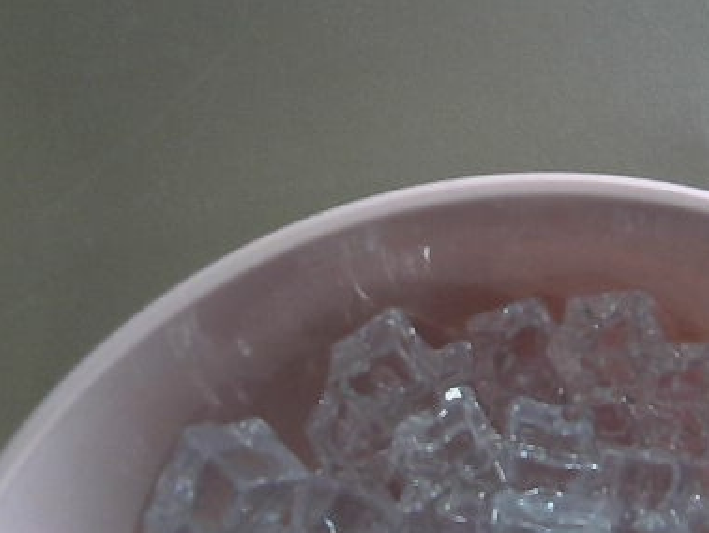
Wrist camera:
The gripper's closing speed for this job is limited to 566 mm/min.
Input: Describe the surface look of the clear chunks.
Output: Shiny, transparent and faceted
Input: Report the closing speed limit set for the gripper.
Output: 566 mm/min
Input: How far is point (272, 485) located from the pink bowl at (57, 430)? Report lengths in centimeters. No need to be exact.
Output: Approx. 6cm
Input: Are the camera and the pink bowl at (57, 430) separated by more than 30cm? Yes or no?
Output: No
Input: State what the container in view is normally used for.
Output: It is normally used for holding things such as food or small items.
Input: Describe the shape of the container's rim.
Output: Curved, like part of a circle
